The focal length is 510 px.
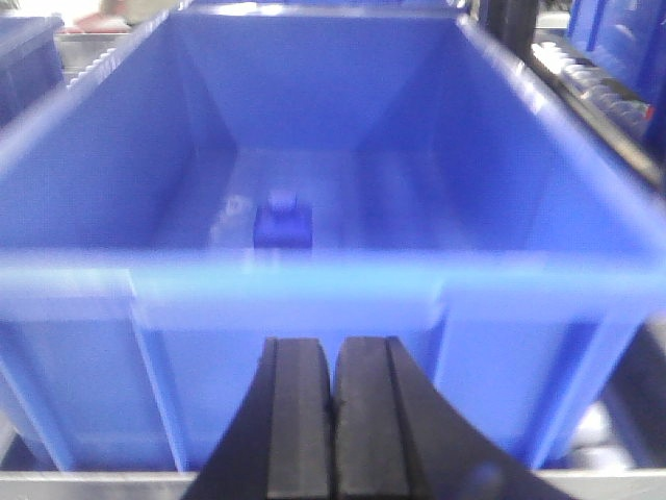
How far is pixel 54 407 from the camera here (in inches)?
10.71

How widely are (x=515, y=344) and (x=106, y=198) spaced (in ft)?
1.052

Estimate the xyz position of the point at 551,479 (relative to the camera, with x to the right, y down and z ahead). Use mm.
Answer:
(121, 138, 289)

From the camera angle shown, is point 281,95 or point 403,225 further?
point 281,95

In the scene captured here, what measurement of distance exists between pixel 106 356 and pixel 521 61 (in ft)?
2.724

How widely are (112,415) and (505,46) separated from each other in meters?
0.810

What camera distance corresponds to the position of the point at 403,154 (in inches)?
25.90

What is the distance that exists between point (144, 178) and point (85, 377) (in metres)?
0.270

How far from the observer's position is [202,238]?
0.504 metres

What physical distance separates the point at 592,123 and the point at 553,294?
2.057ft

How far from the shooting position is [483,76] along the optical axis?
480 millimetres

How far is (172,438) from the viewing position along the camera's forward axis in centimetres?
27.5

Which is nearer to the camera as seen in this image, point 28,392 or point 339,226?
point 28,392

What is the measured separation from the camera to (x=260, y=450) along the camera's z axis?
76 mm

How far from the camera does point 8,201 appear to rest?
0.289 meters

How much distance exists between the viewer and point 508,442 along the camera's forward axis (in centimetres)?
30.0

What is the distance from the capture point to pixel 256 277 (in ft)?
0.707

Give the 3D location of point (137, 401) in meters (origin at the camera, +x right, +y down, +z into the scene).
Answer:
(-0.101, 0.088, 0.269)

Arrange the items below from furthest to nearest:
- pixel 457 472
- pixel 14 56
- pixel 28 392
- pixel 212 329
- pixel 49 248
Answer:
pixel 14 56, pixel 49 248, pixel 28 392, pixel 212 329, pixel 457 472

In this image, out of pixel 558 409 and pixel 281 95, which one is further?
pixel 281 95

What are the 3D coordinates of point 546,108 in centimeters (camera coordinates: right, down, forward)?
(15.0, -8.7, 36.5)

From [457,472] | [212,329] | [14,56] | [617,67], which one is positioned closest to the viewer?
[457,472]

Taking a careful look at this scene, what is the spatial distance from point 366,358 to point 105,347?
0.607 feet
